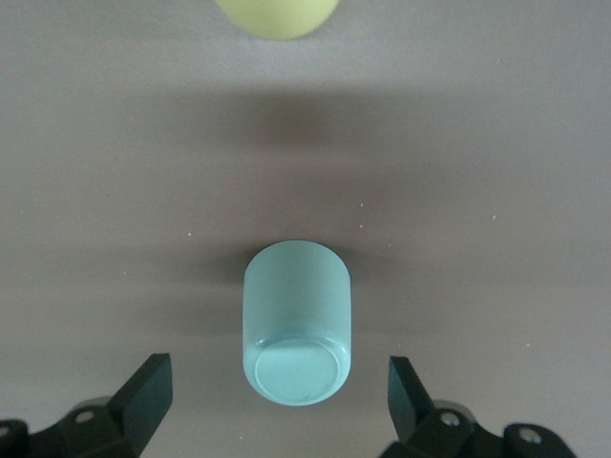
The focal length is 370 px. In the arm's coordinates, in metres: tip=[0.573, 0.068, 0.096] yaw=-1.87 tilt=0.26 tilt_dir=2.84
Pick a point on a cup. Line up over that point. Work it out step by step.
Cup: pixel (297, 320)
Where the gripper would land: (285, 337)
Error right in the picture ≈ 0.006 m
Error up in the picture ≈ 0.004 m
Picture right, in the arm's axes = (cos(yaw), sin(yaw)) = (cos(-1.87), sin(-1.87)) = (-0.295, -0.956)
Picture up, in the arm's axes = (-sin(yaw), cos(yaw)) = (0.956, -0.295)
Move = error right * picture right + error up * picture up = 0.006 * (-0.295, -0.956) + 0.004 * (0.956, -0.295) = (0.002, -0.007) m
Target = tip + move = (0.573, 0.068) + (0.002, -0.007) = (0.575, 0.061) m
Distance to move = sqrt(0.002^2 + (-0.007)^2) = 0.007 m
Lined up before moving (within 0.02 m)? 0.007 < 0.02, so yes
